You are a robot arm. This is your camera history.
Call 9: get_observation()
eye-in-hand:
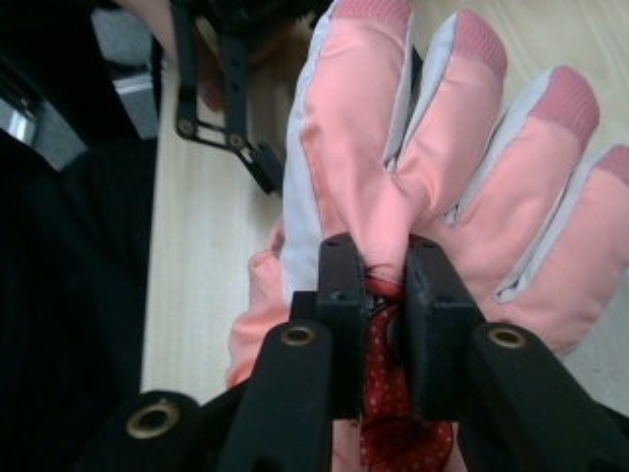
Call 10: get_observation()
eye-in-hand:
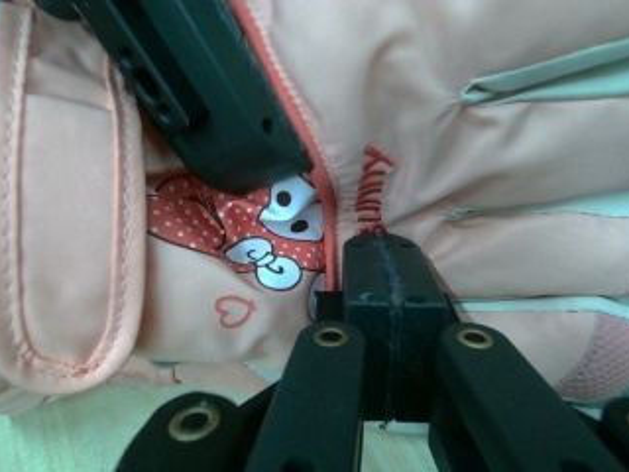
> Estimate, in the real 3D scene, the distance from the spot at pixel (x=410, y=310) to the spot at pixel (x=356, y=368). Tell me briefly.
Straight line: 0.6 in.
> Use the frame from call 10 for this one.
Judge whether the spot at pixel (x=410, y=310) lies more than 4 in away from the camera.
no
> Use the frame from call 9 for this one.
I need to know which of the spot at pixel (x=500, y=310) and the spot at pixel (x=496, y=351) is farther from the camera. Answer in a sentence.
The spot at pixel (x=500, y=310) is more distant.
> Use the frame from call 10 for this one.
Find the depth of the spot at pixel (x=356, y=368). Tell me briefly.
Roughly 2.3 in.
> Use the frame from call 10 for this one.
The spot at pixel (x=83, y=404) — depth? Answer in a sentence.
That's 5.0 in.
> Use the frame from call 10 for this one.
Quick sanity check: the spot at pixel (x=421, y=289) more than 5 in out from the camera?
no
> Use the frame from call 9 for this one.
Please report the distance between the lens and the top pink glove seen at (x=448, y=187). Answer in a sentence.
That's 4.0 in.
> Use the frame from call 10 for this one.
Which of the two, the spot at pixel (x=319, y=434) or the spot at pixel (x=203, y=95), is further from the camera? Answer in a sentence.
The farther one is the spot at pixel (x=203, y=95).
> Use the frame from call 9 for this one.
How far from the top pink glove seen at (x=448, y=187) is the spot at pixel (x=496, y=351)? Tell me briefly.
Roughly 2.0 in.
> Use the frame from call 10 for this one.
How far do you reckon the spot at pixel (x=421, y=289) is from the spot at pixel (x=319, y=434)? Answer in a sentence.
They're about 1.3 in apart.
